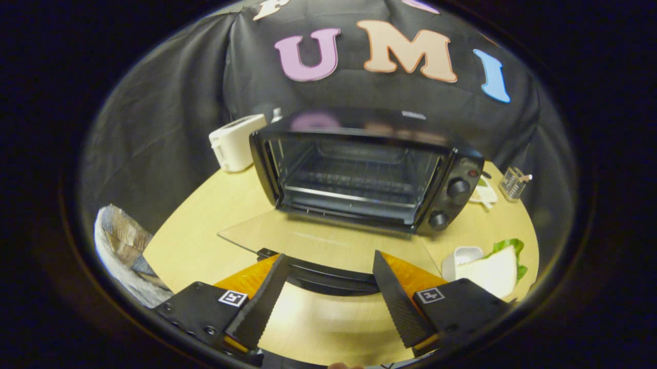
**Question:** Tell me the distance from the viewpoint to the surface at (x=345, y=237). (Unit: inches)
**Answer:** 11.8 inches.

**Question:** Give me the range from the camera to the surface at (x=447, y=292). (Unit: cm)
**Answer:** 5.8 centimeters.

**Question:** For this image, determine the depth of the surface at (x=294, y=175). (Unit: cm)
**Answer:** 34.4 centimeters.

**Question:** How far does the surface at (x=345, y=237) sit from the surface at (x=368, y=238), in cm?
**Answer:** 4.3 centimeters.

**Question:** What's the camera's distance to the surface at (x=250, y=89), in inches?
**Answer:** 23.9 inches.

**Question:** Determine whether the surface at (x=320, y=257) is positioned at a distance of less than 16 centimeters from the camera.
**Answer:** No.

